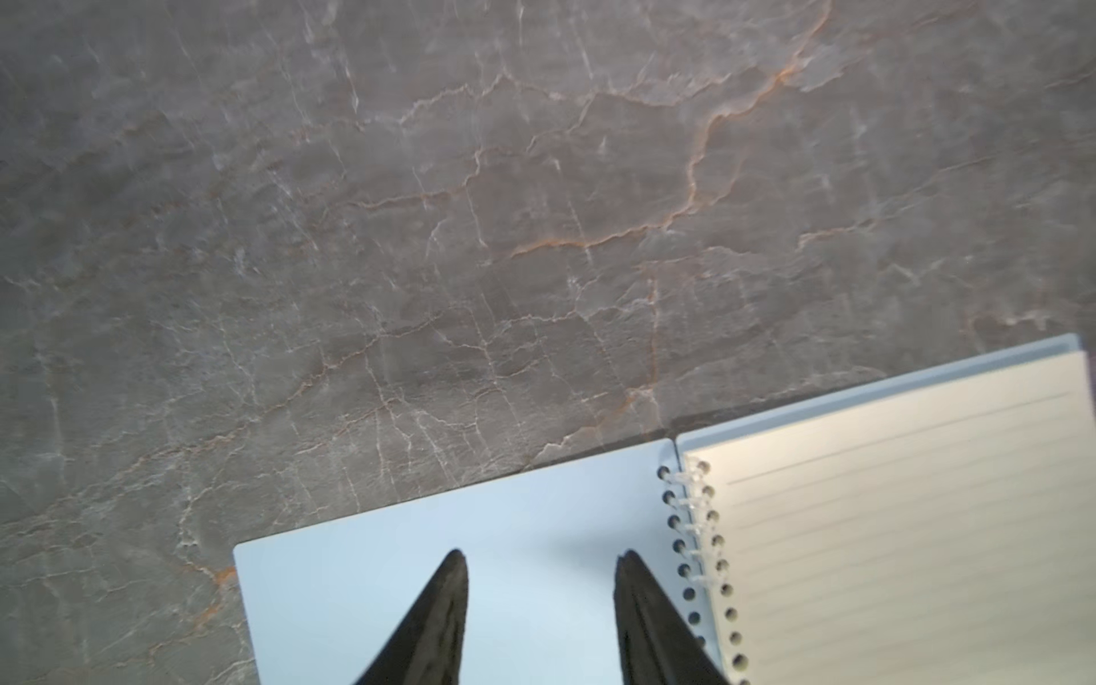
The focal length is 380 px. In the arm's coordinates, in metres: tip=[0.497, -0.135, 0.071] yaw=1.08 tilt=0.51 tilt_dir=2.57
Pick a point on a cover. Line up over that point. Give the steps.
Cover: pixel (355, 592)
Spot straight below the gripper: (537, 483)
Offset right in the image ≈ -0.074 m
Offset up in the image ≈ -0.041 m
Image right, in the arm's axes = (cos(yaw), sin(yaw)) = (cos(1.08), sin(1.08)) = (0.471, 0.882)
Image up, in the arm's axes = (-sin(yaw), cos(yaw)) = (-0.882, 0.471)
Move = offset right × image right + offset up × image up = -0.074 × (0.471, 0.882) + (-0.041) × (-0.882, 0.471) = (0.001, -0.085) m
New position = tip + move = (0.497, -0.135) + (0.001, -0.085) = (0.498, -0.220) m
Distance to move = √(0.001² + (-0.085)²) = 0.085 m
Lined up to begin with (within 0.02 m)? 0.085 ≥ 0.02, so no
